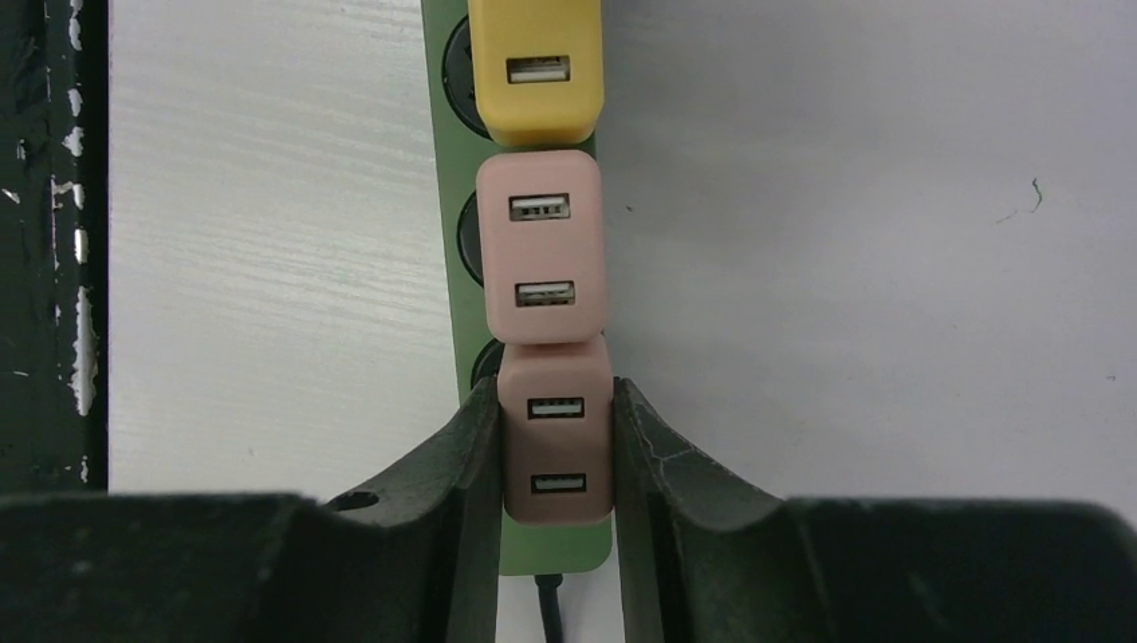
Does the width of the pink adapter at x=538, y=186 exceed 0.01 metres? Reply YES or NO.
YES

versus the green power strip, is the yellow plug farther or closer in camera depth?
closer

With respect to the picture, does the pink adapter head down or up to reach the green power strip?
down

